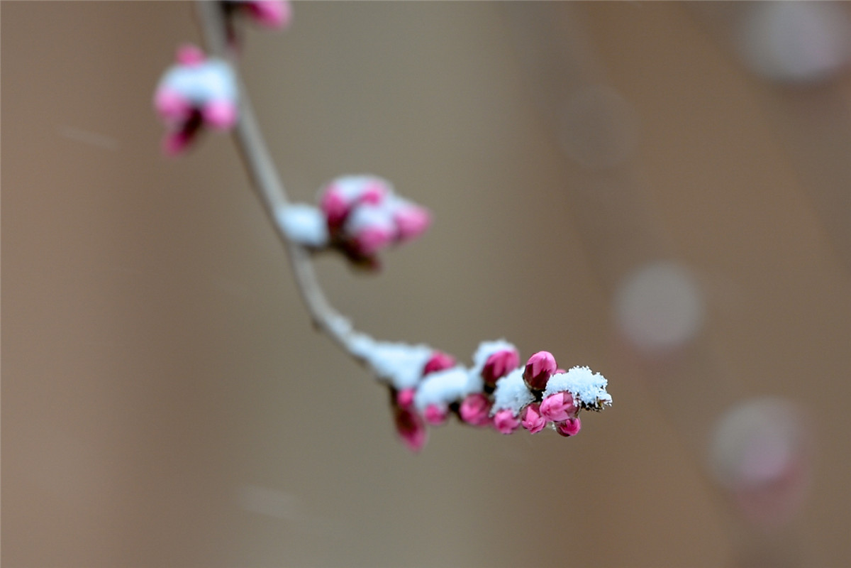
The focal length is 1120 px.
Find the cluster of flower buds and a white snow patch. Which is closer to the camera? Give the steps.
Cluster of flower buds: at (481, 390), depth ≈ 17.2 cm
White snow patch: at (580, 387), depth ≈ 14.5 cm
Comparison: 14.5 < 17.2
Answer: white snow patch
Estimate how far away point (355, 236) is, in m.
0.240
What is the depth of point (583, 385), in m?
0.145
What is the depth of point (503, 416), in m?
0.160
